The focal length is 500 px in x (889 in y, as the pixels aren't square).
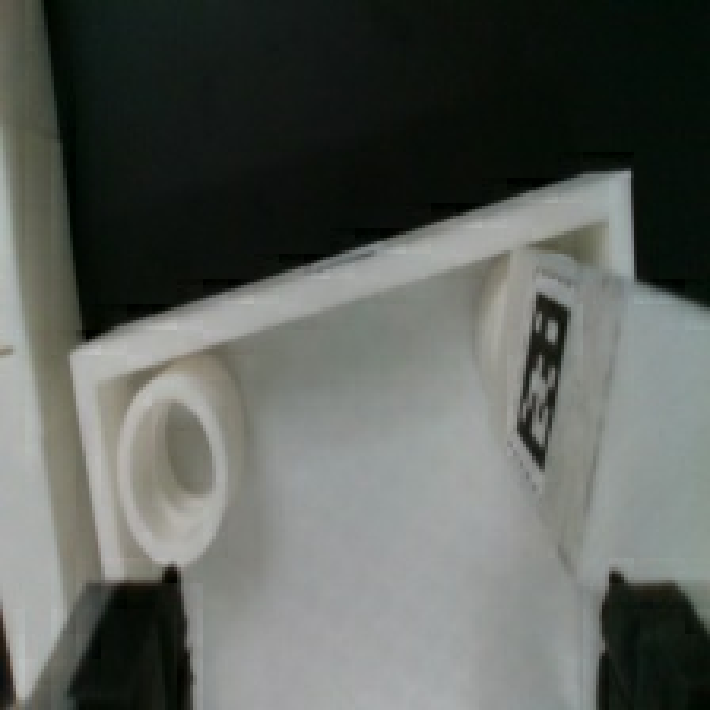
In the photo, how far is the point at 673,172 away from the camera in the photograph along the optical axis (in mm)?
172

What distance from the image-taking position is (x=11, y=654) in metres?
0.16

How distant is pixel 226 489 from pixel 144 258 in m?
0.06

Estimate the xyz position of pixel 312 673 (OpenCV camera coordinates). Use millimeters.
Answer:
(-18, 68, 186)

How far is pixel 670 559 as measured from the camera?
0.09m

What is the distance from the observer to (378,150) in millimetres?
171

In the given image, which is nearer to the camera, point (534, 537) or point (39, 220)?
point (39, 220)

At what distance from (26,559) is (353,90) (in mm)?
133

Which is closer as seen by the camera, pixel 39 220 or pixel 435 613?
pixel 39 220

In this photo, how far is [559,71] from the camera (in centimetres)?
16.9

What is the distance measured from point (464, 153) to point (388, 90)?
0.03 meters

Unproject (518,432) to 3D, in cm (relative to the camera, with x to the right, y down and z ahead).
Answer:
(3.9, 1.2, 12.4)

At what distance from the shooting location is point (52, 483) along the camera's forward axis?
0.15m

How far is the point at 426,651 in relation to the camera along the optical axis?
0.609 ft

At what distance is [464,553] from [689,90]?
118 millimetres

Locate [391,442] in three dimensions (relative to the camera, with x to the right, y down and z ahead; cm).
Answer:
(1.1, 1.9, 17.8)

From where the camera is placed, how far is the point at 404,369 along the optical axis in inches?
6.93

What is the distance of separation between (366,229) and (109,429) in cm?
9.0

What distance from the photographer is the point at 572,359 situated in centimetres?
9.9

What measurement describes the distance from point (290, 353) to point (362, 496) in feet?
0.13
